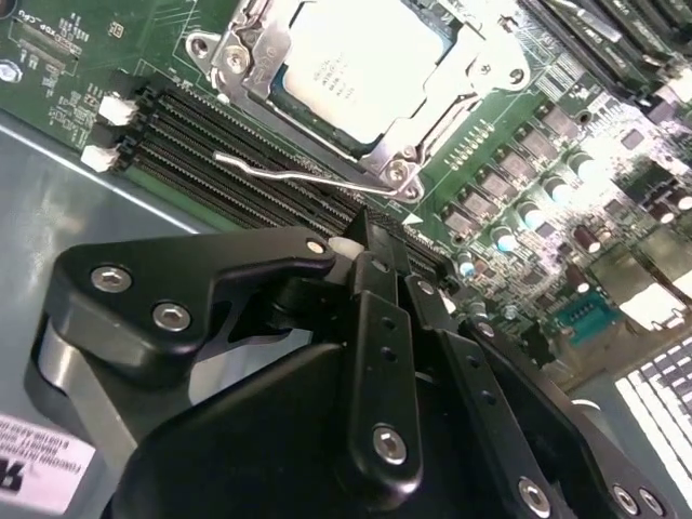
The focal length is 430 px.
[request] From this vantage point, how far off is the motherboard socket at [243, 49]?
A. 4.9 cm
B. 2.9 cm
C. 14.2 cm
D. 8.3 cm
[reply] C
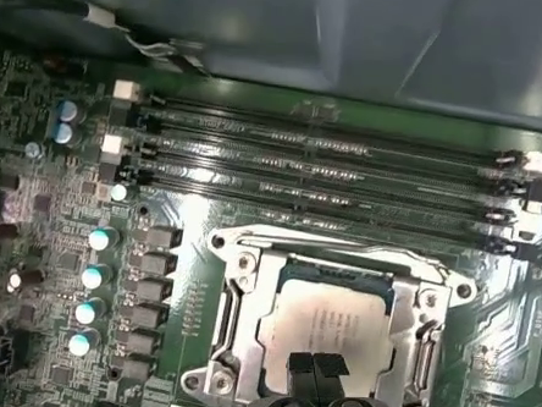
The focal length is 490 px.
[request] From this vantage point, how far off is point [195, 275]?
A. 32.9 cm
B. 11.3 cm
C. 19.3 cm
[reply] C
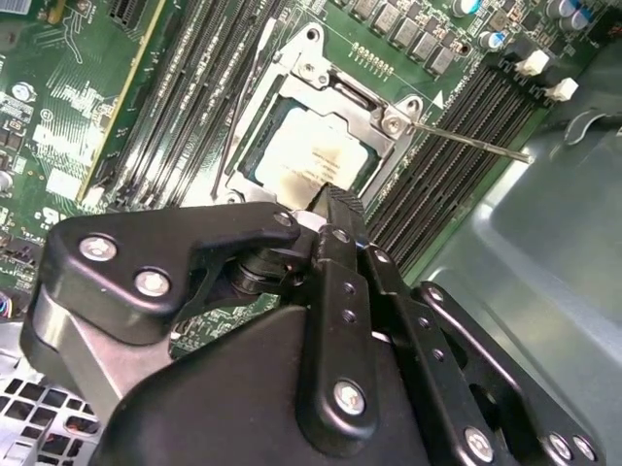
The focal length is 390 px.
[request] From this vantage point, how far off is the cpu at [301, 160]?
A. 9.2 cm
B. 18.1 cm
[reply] B
